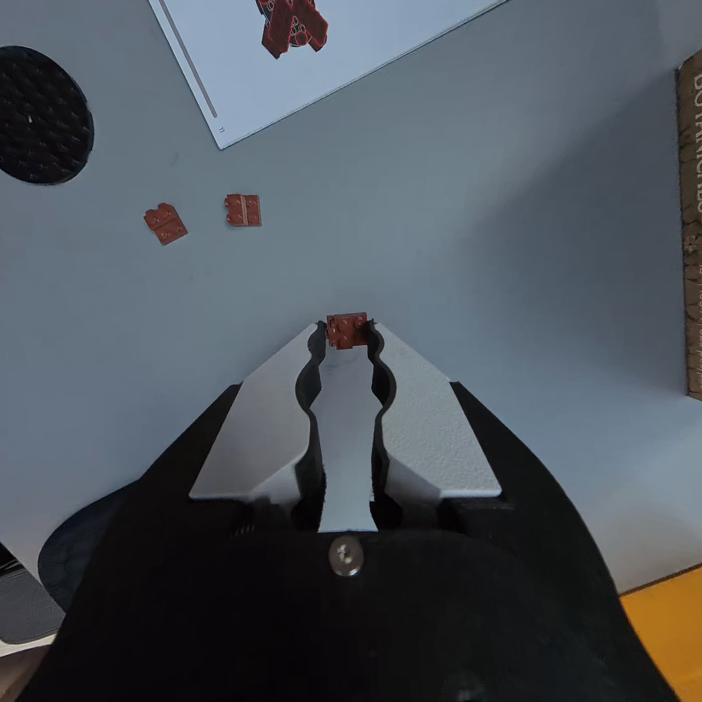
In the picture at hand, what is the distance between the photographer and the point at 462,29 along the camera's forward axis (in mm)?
152

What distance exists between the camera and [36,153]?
161 mm

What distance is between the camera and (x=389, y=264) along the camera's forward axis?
0.177 metres

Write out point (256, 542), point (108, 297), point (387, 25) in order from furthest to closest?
point (108, 297)
point (387, 25)
point (256, 542)

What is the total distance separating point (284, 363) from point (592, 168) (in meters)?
0.201

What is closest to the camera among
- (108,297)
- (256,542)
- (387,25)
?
(256,542)

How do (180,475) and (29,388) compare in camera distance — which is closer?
(180,475)

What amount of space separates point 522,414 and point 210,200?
0.236 meters

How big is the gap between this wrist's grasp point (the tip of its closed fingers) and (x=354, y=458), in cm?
10.2

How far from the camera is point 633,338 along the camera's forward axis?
7.30 inches

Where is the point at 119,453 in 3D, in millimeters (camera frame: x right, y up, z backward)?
(-160, -71, -203)

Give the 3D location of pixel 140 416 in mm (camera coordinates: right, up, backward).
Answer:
(-141, -44, -197)

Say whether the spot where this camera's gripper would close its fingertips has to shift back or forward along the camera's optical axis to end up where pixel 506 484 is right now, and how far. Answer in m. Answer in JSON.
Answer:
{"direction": "back", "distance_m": 0.088}

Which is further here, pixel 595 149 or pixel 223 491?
pixel 595 149

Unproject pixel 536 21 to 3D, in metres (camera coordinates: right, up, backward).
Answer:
(0.095, 0.169, -0.151)

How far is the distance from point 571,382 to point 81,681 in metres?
0.237

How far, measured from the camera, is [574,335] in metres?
0.185

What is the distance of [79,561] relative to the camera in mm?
197

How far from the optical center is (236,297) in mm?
181

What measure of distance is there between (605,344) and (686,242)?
0.069 meters

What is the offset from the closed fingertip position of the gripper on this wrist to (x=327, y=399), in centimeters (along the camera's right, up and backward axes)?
(-1.4, -4.5, -4.2)

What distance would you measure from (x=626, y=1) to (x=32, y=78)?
30.7 centimetres

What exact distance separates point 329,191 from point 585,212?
148 mm

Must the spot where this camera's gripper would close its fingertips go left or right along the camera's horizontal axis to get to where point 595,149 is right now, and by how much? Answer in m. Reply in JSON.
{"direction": "right", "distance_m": 0.137}

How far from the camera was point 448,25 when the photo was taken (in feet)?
0.495

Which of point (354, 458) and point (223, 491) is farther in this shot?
point (354, 458)

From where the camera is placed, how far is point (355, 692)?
37 mm
